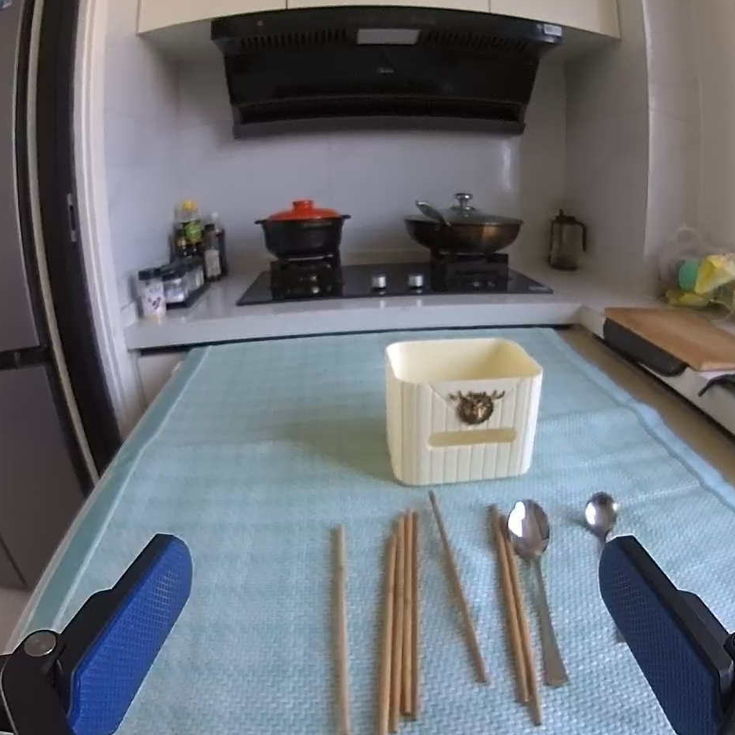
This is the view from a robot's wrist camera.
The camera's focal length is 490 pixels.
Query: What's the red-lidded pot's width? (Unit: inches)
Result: 7.8 in
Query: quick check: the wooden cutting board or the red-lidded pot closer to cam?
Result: the wooden cutting board
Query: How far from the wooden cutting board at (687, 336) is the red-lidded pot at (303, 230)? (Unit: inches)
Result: 35.0 in
